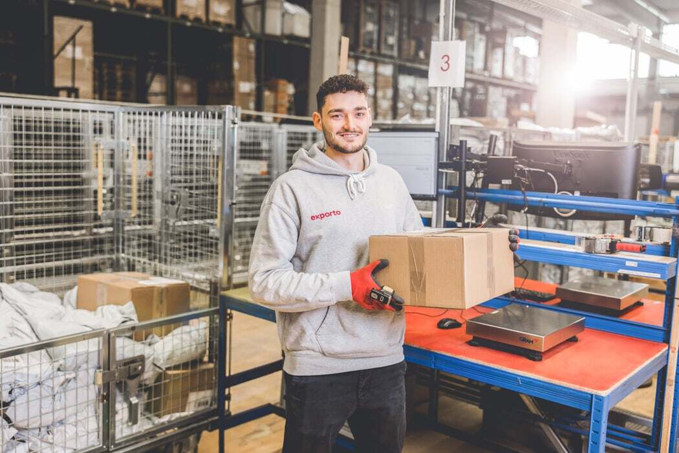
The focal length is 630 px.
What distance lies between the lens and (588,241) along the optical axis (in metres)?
2.32

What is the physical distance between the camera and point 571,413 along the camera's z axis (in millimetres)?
2799

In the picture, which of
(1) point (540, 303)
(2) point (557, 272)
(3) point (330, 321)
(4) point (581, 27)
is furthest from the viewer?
(2) point (557, 272)

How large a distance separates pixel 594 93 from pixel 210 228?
14315 millimetres

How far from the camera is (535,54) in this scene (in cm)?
1189

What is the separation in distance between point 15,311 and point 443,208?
193 cm

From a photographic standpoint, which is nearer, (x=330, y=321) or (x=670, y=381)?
(x=330, y=321)

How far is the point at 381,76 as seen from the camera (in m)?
7.84

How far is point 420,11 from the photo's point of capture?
384 inches

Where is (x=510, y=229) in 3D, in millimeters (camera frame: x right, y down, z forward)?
(542, 9, 2006)

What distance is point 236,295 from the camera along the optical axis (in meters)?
2.83

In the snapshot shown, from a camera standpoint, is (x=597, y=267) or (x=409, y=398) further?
(x=409, y=398)

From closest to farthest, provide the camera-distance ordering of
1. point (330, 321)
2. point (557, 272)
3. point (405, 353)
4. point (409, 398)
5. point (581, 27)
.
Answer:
point (330, 321), point (405, 353), point (409, 398), point (581, 27), point (557, 272)

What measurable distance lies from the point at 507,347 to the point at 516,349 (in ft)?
0.10

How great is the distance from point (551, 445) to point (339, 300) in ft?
6.04

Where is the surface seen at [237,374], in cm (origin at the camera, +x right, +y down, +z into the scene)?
(-48, 69, 294)

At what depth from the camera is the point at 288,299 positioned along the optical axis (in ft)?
5.42

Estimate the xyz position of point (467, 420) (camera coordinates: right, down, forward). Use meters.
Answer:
(0.70, 1.06, 3.46)

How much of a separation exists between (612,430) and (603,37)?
2.88 m

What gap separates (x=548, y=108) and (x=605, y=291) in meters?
4.75

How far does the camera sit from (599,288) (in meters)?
2.65

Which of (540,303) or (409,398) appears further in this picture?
(409,398)

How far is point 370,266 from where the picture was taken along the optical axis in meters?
1.67
